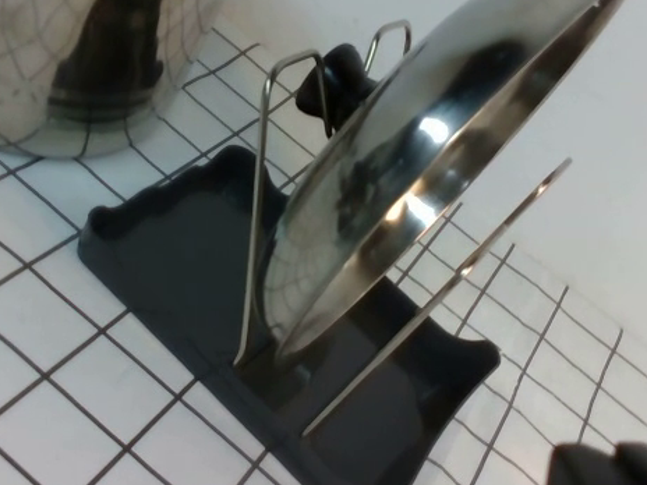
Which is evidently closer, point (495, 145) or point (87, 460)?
point (87, 460)

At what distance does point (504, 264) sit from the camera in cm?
61.6

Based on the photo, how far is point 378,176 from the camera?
0.970 ft

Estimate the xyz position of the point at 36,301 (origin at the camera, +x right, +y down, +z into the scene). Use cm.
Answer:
(-13.7, 2.8, 39.9)

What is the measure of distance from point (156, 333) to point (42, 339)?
2.23 inches

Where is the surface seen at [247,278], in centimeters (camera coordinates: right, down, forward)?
(-4.3, 2.0, 47.8)

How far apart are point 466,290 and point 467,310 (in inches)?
0.68

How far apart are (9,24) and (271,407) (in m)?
0.22

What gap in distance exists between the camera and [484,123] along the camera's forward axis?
430mm

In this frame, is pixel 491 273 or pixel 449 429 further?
pixel 491 273

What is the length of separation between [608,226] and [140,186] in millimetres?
327

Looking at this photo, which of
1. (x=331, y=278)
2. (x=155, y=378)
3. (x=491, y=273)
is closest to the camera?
(x=331, y=278)

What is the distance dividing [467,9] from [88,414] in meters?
0.23

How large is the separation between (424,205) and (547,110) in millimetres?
185

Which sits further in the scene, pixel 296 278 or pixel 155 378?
pixel 155 378

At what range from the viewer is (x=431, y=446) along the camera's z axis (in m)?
0.43

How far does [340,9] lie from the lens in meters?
0.62

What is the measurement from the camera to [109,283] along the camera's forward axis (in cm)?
42.3

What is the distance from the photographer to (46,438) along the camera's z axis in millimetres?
355

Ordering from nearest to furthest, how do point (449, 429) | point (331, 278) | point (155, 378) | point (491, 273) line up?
point (331, 278) → point (155, 378) → point (449, 429) → point (491, 273)

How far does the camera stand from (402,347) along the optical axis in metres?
0.50

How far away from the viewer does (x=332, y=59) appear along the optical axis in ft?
1.27

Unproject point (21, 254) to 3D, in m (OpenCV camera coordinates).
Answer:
(-0.150, 0.006, 0.413)
